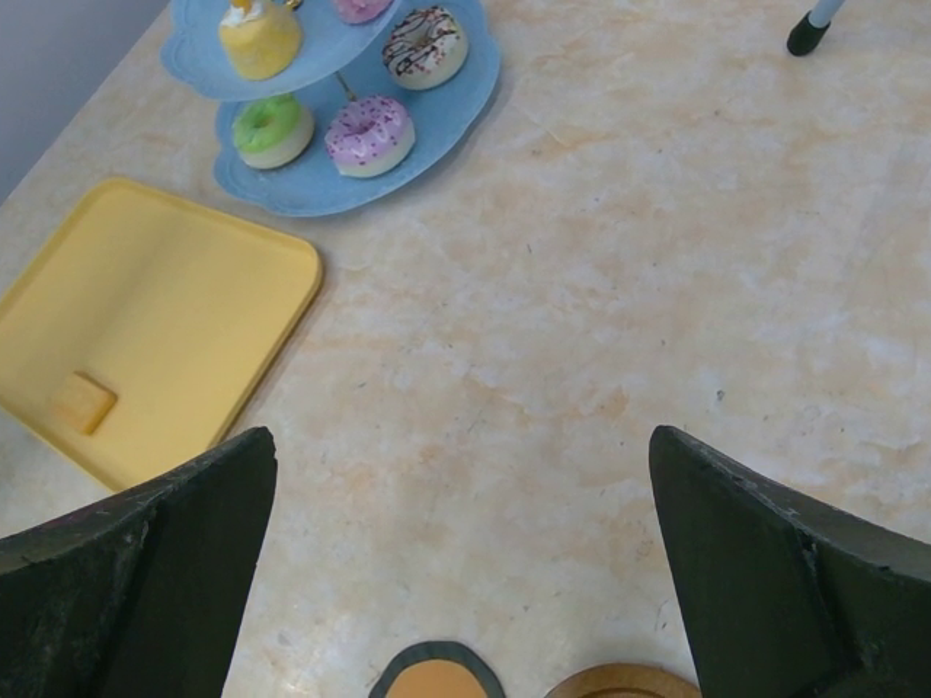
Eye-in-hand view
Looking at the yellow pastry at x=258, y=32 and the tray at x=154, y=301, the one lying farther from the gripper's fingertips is the tray.
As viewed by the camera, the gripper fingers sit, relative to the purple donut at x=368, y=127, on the right.
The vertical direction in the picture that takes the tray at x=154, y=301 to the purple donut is up.
